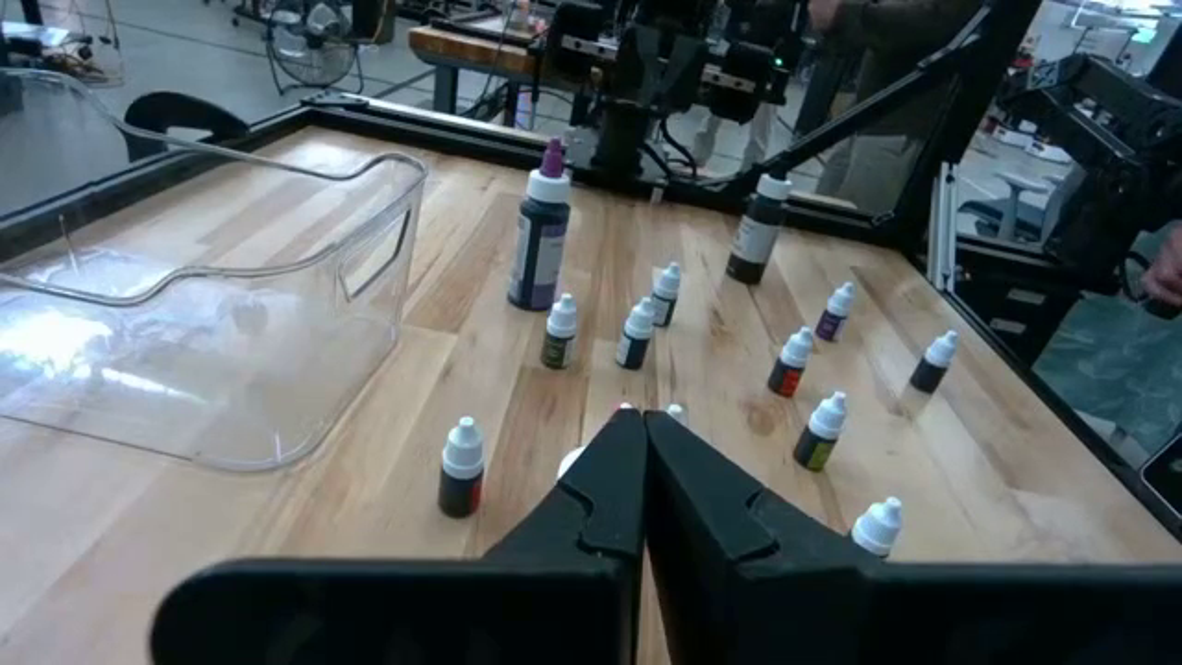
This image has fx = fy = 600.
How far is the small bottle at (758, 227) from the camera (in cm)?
52.1
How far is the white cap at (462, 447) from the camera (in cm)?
25.6
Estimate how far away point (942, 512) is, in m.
0.330
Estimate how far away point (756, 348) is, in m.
0.450
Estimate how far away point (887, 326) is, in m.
0.530
